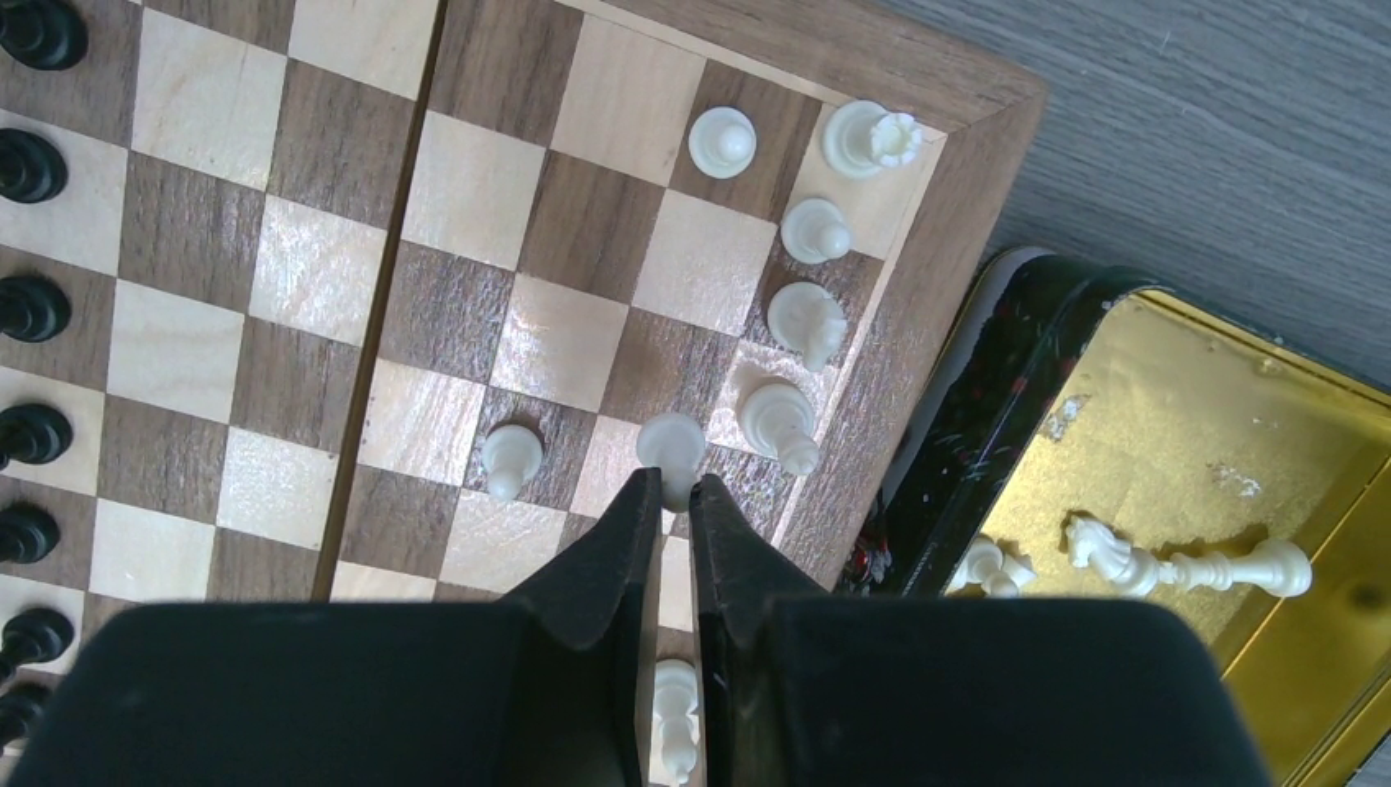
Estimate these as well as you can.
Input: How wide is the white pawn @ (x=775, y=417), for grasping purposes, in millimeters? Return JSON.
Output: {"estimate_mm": 18}
